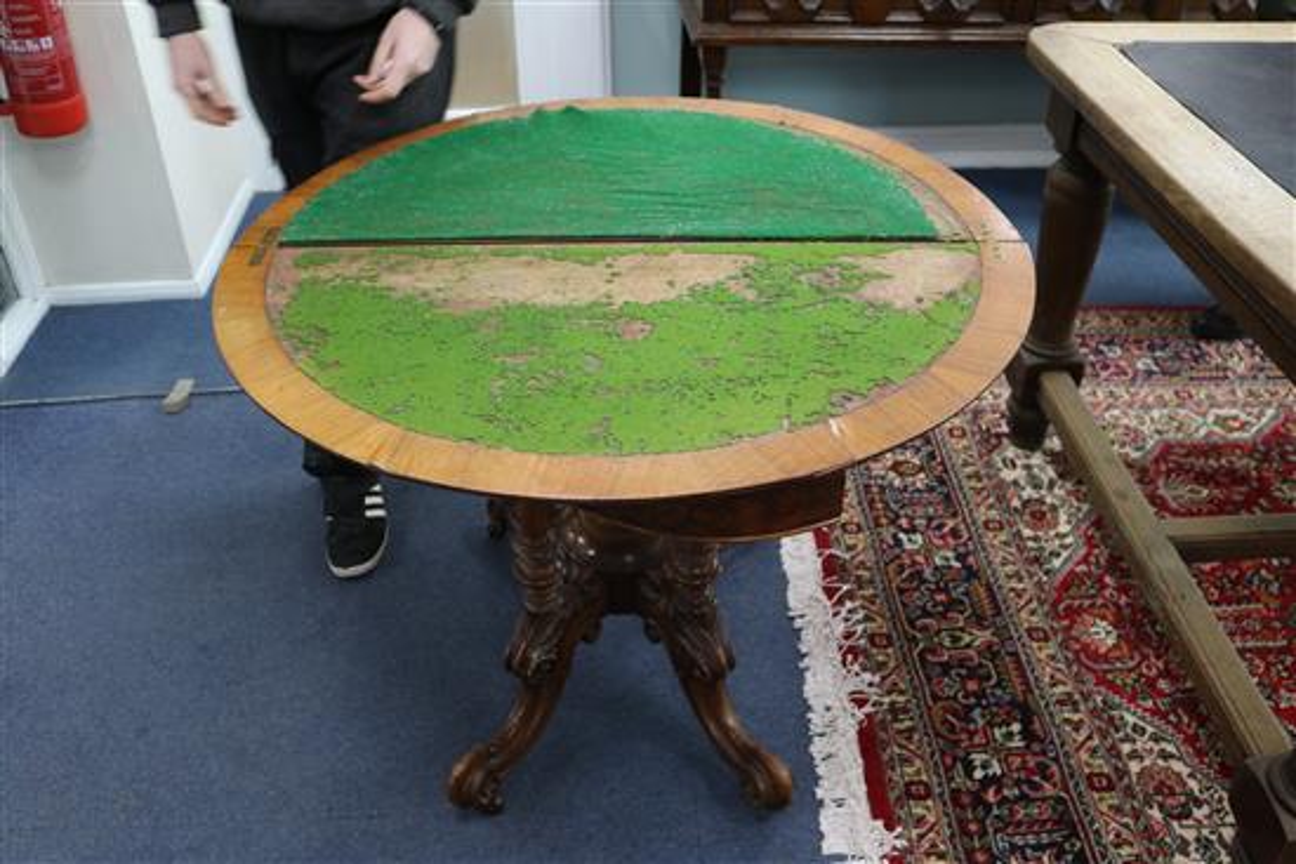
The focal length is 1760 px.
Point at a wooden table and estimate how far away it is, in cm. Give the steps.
Location: (590, 326)
Edge pixels: (236, 375), (1021, 326)
Size in the image = sqrt((1021 - 236)^2 + (375 - 326)^2) = 787 px
Actual size ≈ 99.6 cm
Depth = focal length * actual size / size in the image = 1760 * 99.6 / 787 = 222.7 cm
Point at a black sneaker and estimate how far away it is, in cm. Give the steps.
Location: (354, 528)
Edge pixels: (352, 577), (354, 483)
Size in the image = sqrt((354 - 352)^2 + (577 - 483)^2) = 94 px
Actual size ≈ 15.7 cm
Depth = focal length * actual size / size in the image = 1760 * 15.7 / 94 = 294.0 cm
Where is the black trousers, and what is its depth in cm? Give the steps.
Location: (328, 121)
Edge pixels: (328, 31), (338, 479)
Size in the image = sqrt((338 - 328)^2 + (479 - 31)^2) = 448 px
Actual size ≈ 68.4 cm
Depth = focal length * actual size / size in the image = 1760 * 68.4 / 448 = 268.7 cm
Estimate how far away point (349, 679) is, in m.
2.74
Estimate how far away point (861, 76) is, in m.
4.25
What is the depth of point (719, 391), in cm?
204.5
